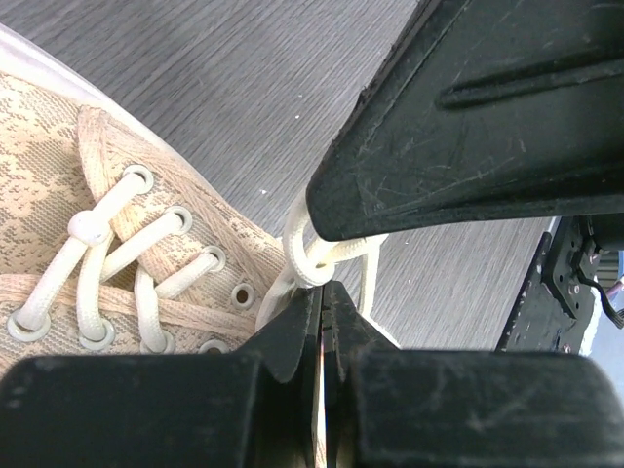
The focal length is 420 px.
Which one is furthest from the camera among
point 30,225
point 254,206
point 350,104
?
point 350,104

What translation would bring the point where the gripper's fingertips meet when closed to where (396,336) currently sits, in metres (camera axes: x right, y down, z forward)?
(0.048, 0.043, 0.103)

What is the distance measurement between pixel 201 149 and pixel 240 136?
0.069 ft

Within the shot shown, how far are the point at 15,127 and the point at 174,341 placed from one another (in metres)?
0.071

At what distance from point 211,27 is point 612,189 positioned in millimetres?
180

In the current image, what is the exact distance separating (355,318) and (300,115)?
0.144 meters

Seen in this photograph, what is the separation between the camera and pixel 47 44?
0.514 ft

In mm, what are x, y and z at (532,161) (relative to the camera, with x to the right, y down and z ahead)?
(41, -14, 77)

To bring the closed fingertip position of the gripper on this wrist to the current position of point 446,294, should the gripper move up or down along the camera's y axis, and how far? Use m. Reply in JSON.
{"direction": "down", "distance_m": 0.022}

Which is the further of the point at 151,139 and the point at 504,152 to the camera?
the point at 151,139

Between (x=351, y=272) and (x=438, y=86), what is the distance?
0.161 meters

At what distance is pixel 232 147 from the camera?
19.7cm

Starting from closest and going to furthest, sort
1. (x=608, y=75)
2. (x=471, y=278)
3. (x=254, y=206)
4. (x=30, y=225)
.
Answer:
(x=608, y=75)
(x=30, y=225)
(x=254, y=206)
(x=471, y=278)

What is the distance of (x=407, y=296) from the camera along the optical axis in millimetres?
259

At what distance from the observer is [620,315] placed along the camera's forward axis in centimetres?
36.4

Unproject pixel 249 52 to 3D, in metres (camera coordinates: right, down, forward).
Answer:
(-0.030, -0.088, 0.205)

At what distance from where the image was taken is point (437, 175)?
0.080 metres

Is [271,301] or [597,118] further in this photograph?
[271,301]

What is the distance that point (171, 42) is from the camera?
0.183 m

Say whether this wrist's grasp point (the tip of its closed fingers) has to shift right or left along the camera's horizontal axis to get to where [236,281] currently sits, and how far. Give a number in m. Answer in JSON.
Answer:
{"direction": "left", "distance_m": 0.026}

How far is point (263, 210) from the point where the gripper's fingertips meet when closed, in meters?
0.068

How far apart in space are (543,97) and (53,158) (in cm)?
12.6

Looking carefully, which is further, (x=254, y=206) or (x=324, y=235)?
(x=254, y=206)

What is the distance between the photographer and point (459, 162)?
0.079 m

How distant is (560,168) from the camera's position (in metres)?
0.077

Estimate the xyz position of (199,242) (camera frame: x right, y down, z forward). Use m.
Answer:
(-0.034, 0.003, 0.130)

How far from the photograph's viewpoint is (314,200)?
86 mm
